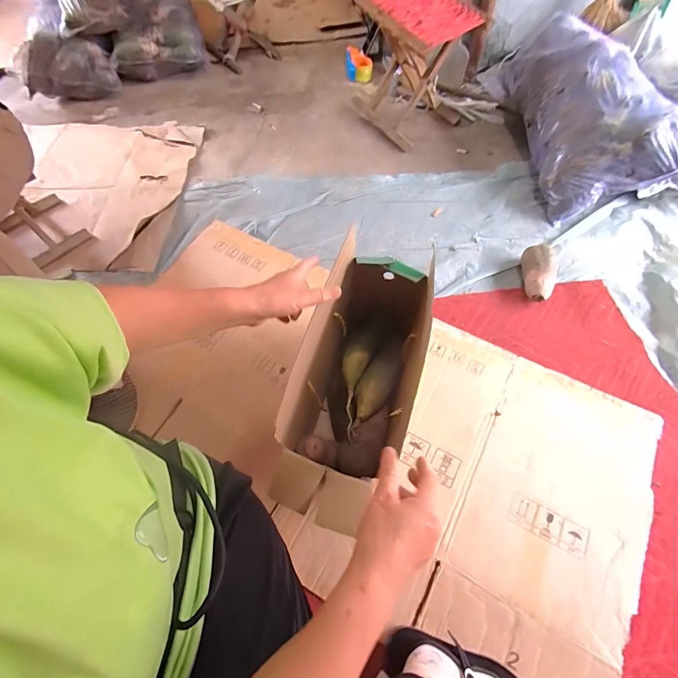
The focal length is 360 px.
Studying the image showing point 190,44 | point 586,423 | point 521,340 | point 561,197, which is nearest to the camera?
point 586,423

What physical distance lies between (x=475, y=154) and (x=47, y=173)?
5.020 feet

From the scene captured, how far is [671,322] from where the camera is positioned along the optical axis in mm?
872

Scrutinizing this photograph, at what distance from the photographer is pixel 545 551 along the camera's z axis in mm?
662

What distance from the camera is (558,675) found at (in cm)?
57.8

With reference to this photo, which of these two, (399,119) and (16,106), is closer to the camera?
(399,119)

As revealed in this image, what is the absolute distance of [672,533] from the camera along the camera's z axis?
2.228ft

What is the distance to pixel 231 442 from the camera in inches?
29.92

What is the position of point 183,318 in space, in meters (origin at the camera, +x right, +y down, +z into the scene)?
(-0.171, -0.023, 0.394)

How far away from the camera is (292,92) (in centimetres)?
148.3

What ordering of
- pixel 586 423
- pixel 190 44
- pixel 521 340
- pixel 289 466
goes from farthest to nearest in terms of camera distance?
1. pixel 190 44
2. pixel 521 340
3. pixel 586 423
4. pixel 289 466

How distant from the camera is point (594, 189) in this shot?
97.6 centimetres

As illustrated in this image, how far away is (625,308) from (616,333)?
0.082m

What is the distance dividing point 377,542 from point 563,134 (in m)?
1.191

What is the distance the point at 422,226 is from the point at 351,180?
0.917 feet

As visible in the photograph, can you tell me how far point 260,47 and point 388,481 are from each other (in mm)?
2022

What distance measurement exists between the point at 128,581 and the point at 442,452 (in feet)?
2.130

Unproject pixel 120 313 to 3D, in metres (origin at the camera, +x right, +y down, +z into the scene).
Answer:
(-0.229, -0.027, 0.375)

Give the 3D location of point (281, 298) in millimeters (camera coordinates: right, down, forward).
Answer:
(-69, -49, 434)

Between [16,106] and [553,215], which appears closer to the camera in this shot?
[553,215]

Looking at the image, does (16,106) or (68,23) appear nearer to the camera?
(68,23)

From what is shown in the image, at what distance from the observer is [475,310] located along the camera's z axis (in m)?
0.919

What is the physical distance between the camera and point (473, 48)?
4.410 feet
